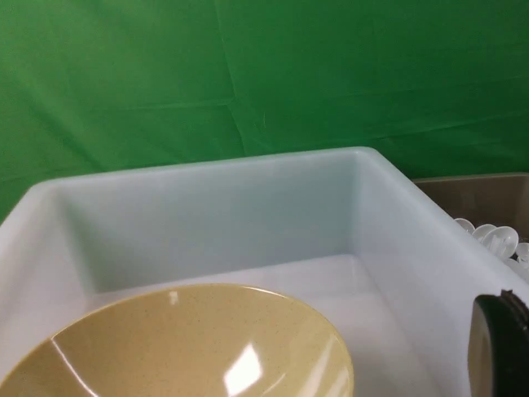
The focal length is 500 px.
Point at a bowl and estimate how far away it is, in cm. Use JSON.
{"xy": [208, 339], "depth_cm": 40.9}
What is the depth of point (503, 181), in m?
0.707
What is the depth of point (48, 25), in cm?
56.5
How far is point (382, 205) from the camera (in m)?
0.567
